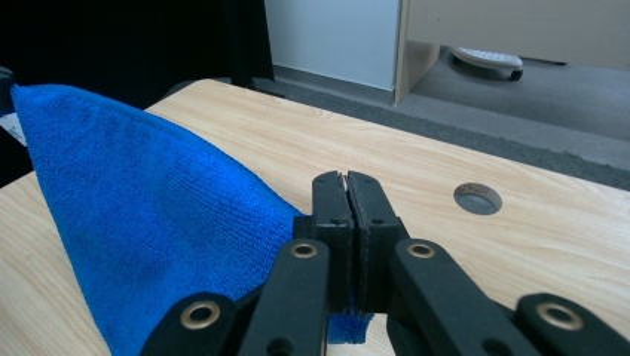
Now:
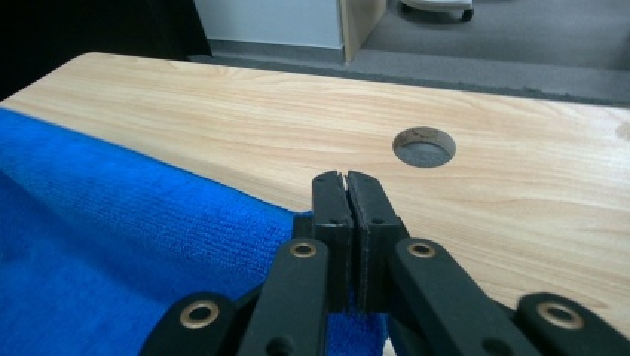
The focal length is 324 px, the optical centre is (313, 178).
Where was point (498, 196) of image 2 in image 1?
[531, 243]
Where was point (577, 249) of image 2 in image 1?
[585, 289]
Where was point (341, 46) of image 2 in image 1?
[392, 88]
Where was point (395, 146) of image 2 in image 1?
[455, 194]
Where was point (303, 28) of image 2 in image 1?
[360, 68]
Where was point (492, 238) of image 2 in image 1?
[524, 271]
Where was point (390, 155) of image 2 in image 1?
[451, 200]
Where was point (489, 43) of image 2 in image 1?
[534, 105]
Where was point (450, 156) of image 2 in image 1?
[497, 209]
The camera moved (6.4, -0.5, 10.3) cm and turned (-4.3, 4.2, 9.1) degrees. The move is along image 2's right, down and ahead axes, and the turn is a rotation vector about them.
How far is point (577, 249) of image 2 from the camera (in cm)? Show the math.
In image 1: (585, 289)
Lens distortion: small
Without the rotation = (585, 289) rotated by (4.3, -4.2, -9.1) degrees = (554, 218)
Shift in y = 218 - 249 = -31 px
Pixels from centre = 218 - 178 = 40 px
Depth = (focal length * move down - pixels from centre * move ahead) / shift = (324 * (-0.5) - 40 * 10.3) / (-31) = (-162 - 412) / (-31) = -574 / (-31) = 18.5 cm
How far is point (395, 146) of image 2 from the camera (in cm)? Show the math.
In image 1: (455, 194)
Lens distortion: small
Without the rotation = (455, 194) rotated by (4.3, -4.2, -9.1) degrees = (427, 149)
Shift in x = 427 - 395 = 32 px
Pixels from centre = 427 - 313 = 114 px
Depth = (focal length * move right - pixels from centre * move ahead) / shift = (324 * 6.4 - 114 * 10.3) / 32 = (2073.6 - 1174.2) / 32 = 899.4 / 32 = 28.1 cm
